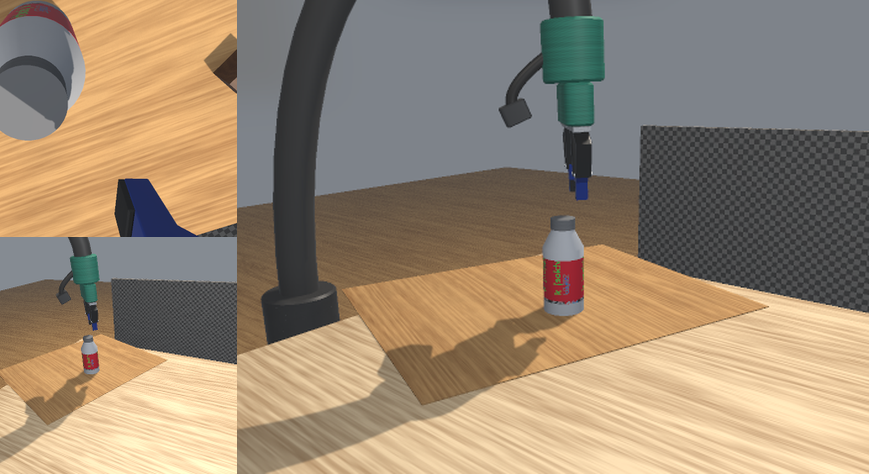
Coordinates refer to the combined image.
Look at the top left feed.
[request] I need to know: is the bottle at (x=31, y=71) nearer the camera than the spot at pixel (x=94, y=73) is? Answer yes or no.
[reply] yes
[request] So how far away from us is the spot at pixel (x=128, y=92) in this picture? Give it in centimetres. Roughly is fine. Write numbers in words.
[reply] twenty-five centimetres
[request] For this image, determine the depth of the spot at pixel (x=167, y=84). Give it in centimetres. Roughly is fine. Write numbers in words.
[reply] twenty-five centimetres
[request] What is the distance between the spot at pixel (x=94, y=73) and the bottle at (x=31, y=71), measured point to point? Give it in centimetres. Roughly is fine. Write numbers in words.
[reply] thirteen centimetres
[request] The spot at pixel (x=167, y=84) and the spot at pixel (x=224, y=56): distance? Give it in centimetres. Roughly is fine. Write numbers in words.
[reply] four centimetres
